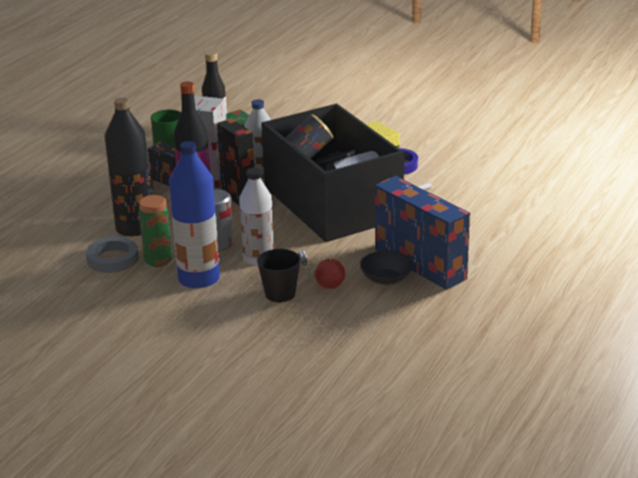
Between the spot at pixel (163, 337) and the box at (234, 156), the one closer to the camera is the spot at pixel (163, 337).
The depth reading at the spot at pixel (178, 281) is 2.72 m.
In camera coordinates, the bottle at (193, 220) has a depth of 2.61 m.
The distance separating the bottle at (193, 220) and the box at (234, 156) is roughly 0.36 m.
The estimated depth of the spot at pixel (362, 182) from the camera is 2.82 m.
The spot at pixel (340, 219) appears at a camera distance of 2.83 m.
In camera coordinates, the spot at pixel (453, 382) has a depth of 2.39 m.
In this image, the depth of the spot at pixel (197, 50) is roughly 3.81 m.
